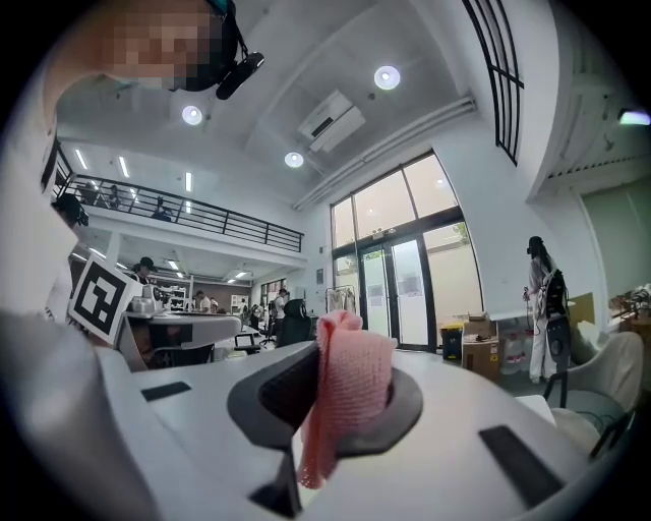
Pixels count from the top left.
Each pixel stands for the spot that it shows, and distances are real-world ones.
[INFO] line length point (x=348, y=183) to point (x=444, y=364): 4.78 m
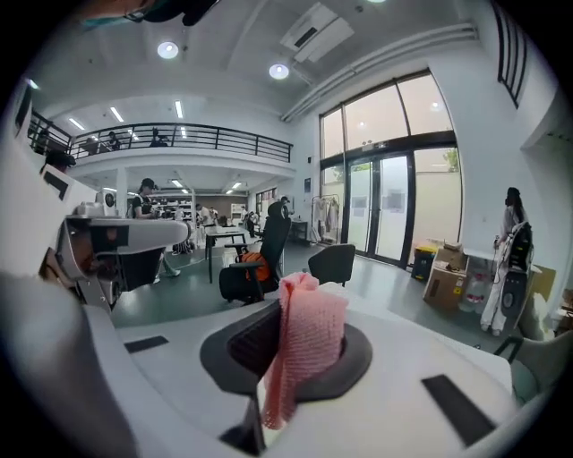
[INFO] line length point (x=272, y=288) to point (x=327, y=163): 3.86 m
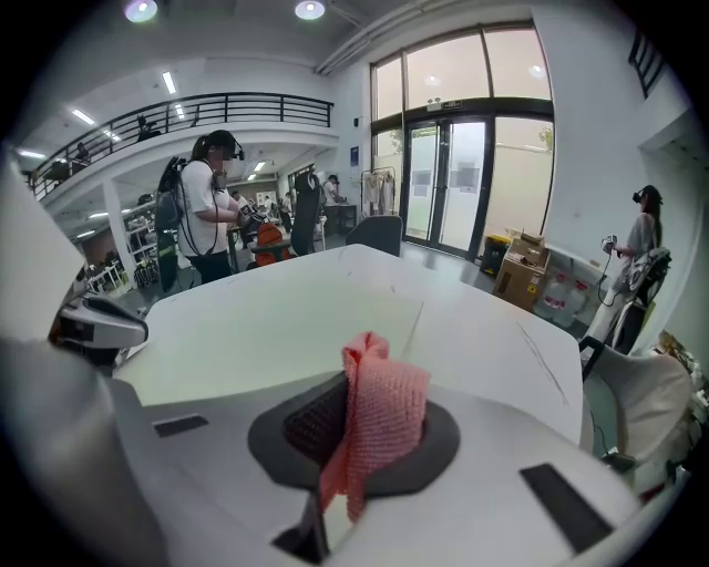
[INFO] line length point (x=428, y=204) to point (x=402, y=332): 3.35 m
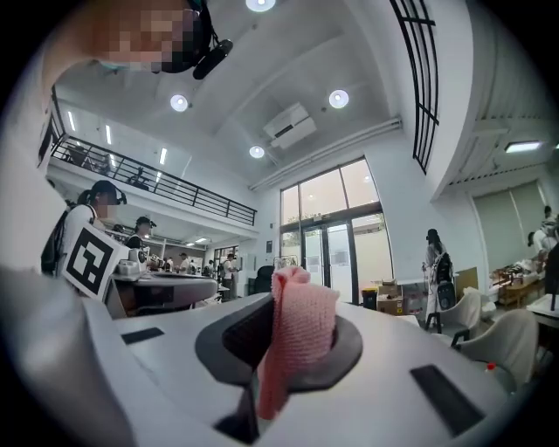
[INFO] line length point (x=223, y=217) to point (x=250, y=281): 2.53 m
